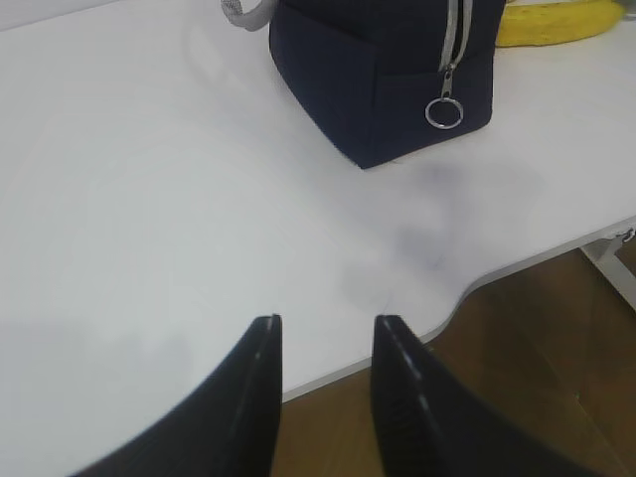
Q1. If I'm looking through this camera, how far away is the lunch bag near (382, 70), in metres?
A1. The camera is 0.373 m from the lunch bag near (382, 70).

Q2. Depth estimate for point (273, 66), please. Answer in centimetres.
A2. I'd say 54.8 cm.

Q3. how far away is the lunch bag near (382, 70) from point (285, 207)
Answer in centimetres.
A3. It's about 13.8 cm.

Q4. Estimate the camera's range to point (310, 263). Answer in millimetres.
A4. 387 mm.

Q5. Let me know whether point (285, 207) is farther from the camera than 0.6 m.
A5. no

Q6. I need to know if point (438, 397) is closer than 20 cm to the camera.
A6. yes

